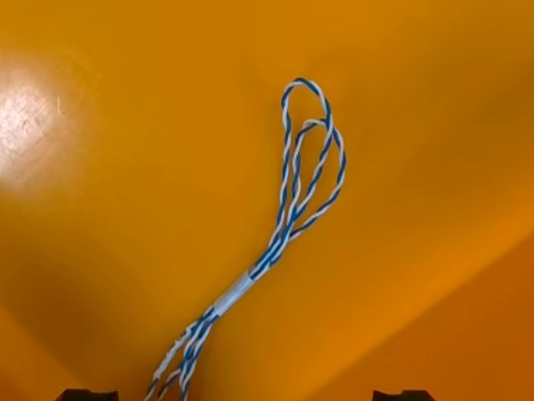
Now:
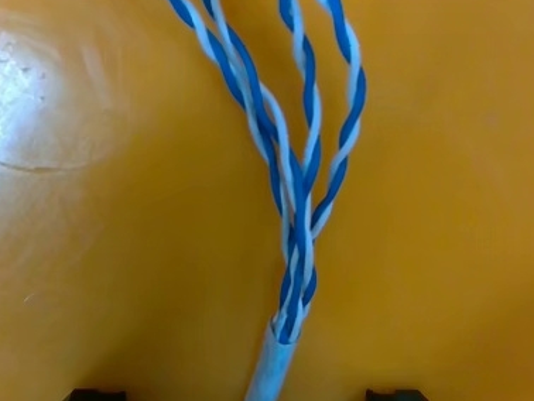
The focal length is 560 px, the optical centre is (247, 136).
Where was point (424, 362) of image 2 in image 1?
[393, 163]
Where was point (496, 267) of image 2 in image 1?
[434, 111]
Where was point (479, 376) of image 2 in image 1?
[420, 178]
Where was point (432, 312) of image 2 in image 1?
[401, 132]
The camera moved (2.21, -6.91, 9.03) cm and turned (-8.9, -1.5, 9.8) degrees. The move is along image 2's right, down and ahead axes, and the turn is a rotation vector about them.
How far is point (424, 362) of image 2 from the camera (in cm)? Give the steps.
Same point in image 1: (393, 163)
Lens distortion: small
Without the rotation = (393, 163) rotated by (8.9, 1.5, -9.8) degrees = (405, 49)
Disparity in y = 49 − 362 = -313 px
Pixels from centre = 49 − 136 = -87 px
Depth = (focal length × move down − pixels from centre × move ahead) / disparity = (560 × (-6.91) − (-87) × 9.03) / (-313) = (-3869.6 − (-785.61)) / (-313) = -3083.99 / (-313) = 9.9 cm
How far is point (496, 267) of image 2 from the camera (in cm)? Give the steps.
Same point in image 1: (434, 111)
Lens distortion: small
Without the rotation = (434, 111) rotated by (8.9, 1.5, -9.8) degrees = (440, -12)
Disparity in y = -12 − 267 = -279 px
Pixels from centre = -12 − 136 = -148 px
Depth = (focal length × move down − pixels from centre × move ahead) / disparity = (560 × (-6.91) − (-148) × 9.03) / (-279) = (-3869.6 − (-1336.44)) / (-279) = -2533.16 / (-279) = 9.1 cm
